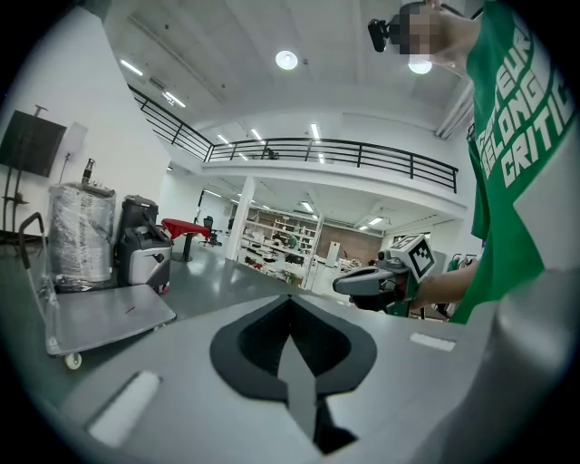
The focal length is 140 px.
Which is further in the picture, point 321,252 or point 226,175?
point 321,252

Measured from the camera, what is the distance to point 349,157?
2.946 meters

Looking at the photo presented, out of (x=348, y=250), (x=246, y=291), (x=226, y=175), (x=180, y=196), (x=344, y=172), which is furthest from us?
(x=348, y=250)

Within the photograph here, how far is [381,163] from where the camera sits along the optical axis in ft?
8.938

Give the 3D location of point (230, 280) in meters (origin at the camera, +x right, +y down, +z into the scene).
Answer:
(-1.112, 0.946, 2.393)

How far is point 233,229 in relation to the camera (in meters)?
3.535

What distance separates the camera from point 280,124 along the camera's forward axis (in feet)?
15.898

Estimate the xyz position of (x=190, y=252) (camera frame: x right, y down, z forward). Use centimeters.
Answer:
(-260.6, 57.5, 314.4)

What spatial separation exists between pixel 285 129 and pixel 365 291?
663.1cm

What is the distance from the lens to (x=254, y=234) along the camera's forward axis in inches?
142.43

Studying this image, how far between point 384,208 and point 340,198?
152.3 centimetres

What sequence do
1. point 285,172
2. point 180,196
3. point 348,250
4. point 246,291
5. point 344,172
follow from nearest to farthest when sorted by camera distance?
point 246,291 → point 344,172 → point 285,172 → point 180,196 → point 348,250

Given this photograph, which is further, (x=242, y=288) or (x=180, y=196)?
(x=180, y=196)

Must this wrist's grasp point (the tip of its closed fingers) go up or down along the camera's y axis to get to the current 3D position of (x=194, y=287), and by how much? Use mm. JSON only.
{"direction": "down", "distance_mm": 792}

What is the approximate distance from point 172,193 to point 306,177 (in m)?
5.253

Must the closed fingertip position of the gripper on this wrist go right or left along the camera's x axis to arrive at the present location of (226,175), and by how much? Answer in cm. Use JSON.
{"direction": "left", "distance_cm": 200.4}

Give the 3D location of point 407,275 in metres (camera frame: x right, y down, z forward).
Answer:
(0.191, 0.072, 0.176)

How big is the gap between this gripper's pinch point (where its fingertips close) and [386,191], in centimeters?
324.7

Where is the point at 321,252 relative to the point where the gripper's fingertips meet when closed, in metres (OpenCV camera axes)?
(1.830, 1.201, 7.603)

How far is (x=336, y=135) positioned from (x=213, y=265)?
6121mm

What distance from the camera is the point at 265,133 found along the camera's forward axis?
5586 mm

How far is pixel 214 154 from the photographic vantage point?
448.7cm

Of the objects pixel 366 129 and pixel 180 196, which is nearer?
pixel 366 129

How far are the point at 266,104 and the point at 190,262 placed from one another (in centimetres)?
522.8

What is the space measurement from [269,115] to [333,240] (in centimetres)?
664.2

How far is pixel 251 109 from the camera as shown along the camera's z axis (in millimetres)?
3886

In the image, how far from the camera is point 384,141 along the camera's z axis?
2899 mm
